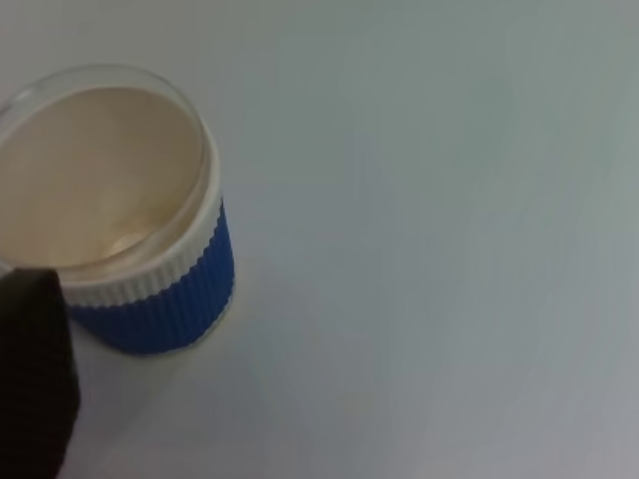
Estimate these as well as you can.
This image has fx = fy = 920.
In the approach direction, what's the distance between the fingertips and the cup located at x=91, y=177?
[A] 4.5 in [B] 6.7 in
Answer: B
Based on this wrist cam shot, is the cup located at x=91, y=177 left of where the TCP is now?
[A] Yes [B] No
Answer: A
